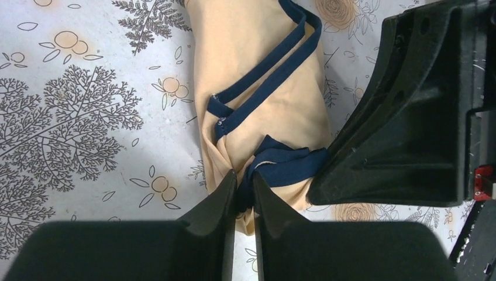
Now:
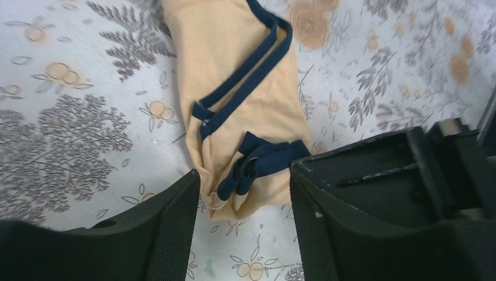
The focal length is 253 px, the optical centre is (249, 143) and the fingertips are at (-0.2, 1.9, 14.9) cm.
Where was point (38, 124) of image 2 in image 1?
[44, 96]
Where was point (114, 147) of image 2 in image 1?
[124, 125]
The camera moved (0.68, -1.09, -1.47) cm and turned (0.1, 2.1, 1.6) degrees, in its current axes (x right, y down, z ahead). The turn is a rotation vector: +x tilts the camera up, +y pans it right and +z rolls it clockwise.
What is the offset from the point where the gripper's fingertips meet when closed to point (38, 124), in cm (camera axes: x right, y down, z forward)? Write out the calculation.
Same point in image 1: (44, 96)
Lens distortion: small
With the camera's turn undone = (44, 96) rotated by (-0.1, -2.1, -1.6) degrees = (27, 101)
Disparity in y = 101 - 124 = -23 px
Pixels from centre = 101 - 143 = -42 px
Depth = (focal length * move down - pixels from centre * move ahead) / disparity = (253 * (-1.09) - (-42) * (-1.47)) / (-23) = (-275.77 - 61.74) / (-23) = -337.51 / (-23) = 14.7 cm
Right of the camera = (x - centre x) * depth / focal length = (38 - 249) * 14.7 / 253 = -12.3 cm
Down from the camera = (y - centre y) * depth / focal length = (124 - 143) * 14.7 / 253 = -1.1 cm
Offset = (right, down, depth) - fingertips = (-12.3, -1.1, 14.7) - (-0.2, 1.9, 14.9) = (-12.1, -3.0, -0.2) cm
Is that point where the fingertips would close? no
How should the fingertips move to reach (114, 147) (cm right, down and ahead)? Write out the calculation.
Same point in image 1: (124, 125)
Lens distortion: small
With the camera's turn undone = (124, 125) rotated by (-0.1, -2.1, -1.6) degrees = (112, 129)
Disparity in y = 129 - 147 = -18 px
Pixels from centre = 129 - 143 = -14 px
Depth = (focal length * move down - pixels from centre * move ahead) / disparity = (253 * (-1.09) - (-14) * (-1.47)) / (-18) = (-275.77 - 20.58) / (-18) = -296.35 / (-18) = 16.5 cm
Right of the camera = (x - centre x) * depth / focal length = (114 - 249) * 16.5 / 253 = -8.8 cm
Down from the camera = (y - centre y) * depth / focal length = (147 - 143) * 16.5 / 253 = 0.3 cm
Offset = (right, down, depth) - fingertips = (-8.8, 0.3, 16.5) - (-0.2, 1.9, 14.9) = (-8.6, -1.6, 1.6) cm
Is that point where the fingertips would close? no
